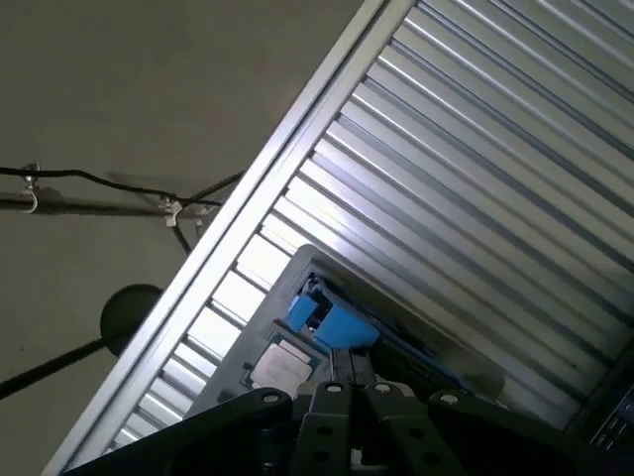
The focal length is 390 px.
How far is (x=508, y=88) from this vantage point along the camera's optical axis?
0.348 m

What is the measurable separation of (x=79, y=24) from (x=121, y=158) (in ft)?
1.512

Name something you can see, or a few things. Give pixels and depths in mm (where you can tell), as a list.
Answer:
- thin cable (99, 180)
- floor (149, 80): 1174 mm

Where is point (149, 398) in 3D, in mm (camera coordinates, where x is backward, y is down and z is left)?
(-349, 139, 150)

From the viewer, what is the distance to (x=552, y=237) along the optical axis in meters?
0.346

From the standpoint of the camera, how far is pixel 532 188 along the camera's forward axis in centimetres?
34.7

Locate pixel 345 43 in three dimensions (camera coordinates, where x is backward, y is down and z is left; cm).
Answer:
(-34.8, -17.8, -2.5)

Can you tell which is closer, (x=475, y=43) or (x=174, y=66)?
(x=475, y=43)

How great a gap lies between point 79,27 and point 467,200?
1.384 meters

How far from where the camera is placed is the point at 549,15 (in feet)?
1.136

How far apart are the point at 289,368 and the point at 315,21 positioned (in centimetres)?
112.4

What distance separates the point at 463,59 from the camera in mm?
349

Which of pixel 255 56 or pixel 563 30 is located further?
pixel 255 56

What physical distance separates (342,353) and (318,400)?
0.172ft

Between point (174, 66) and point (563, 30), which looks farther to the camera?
point (174, 66)

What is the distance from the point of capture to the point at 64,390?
1.150 m

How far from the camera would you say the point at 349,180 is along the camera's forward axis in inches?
13.88

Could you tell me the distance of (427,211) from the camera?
349 millimetres
